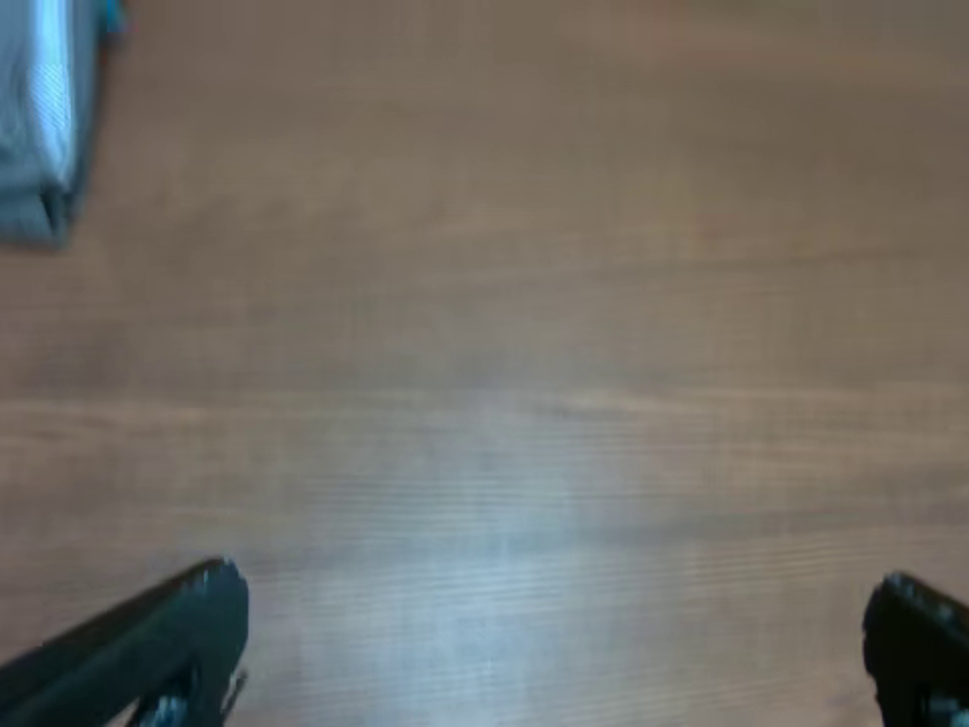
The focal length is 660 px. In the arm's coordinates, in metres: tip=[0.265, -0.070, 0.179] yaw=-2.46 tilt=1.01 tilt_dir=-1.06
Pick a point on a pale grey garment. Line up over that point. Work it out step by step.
Pale grey garment: pixel (5, 51)
Where the gripper would land: (424, 690)
Gap right in the picture ≈ -0.212 m
Gap up in the picture ≈ 0.238 m
Picture right, in the arm's axes = (cos(yaw), sin(yaw)) = (cos(-2.46), sin(-2.46)) = (-0.777, -0.630)
Picture up, in the arm's axes = (-sin(yaw), cos(yaw)) = (0.630, -0.777)
Move = gap right * picture right + gap up * picture up = -0.212 * (-0.777, -0.630) + 0.238 * (0.630, -0.777) = (0.315, -0.051) m
Goal = tip + move = (0.265, -0.070) + (0.315, -0.051) = (0.580, -0.121) m
Distance to move = sqrt(0.315^2 + (-0.051)^2) = 0.319 m
Already lined up (within 0.02 m)? 0.319 >= 0.02, so no
